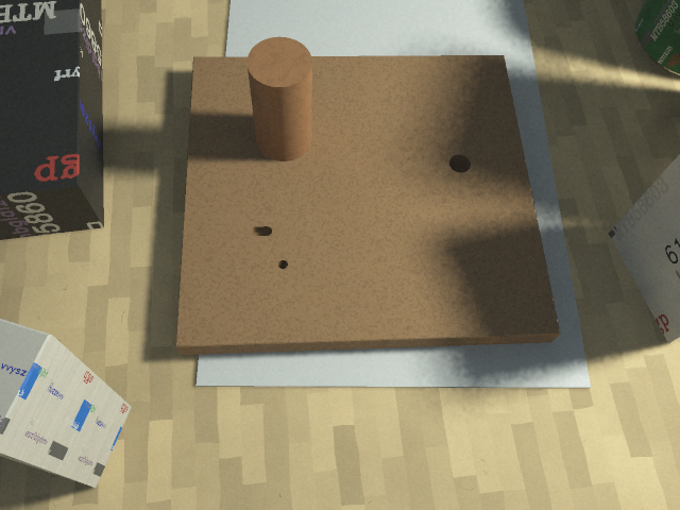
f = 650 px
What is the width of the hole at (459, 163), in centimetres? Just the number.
1.2
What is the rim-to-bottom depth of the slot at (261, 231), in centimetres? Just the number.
0.6
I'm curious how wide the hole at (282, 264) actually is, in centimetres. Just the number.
0.5
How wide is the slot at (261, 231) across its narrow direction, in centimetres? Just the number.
0.6
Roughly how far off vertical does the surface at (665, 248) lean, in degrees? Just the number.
0
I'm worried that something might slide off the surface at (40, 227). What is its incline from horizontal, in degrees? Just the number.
90
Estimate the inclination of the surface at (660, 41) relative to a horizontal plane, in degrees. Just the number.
90
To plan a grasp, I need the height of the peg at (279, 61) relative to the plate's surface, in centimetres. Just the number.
6.3
